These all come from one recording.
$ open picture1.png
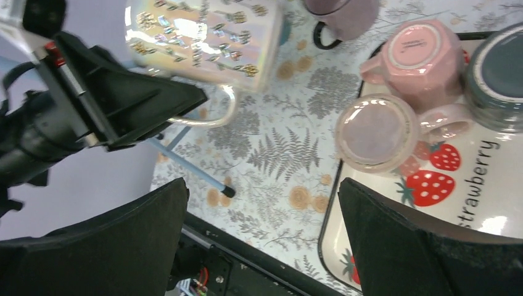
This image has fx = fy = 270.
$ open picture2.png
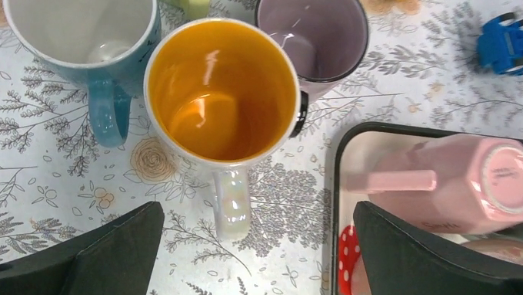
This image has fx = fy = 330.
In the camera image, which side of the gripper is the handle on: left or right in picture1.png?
right
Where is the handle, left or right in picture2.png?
left
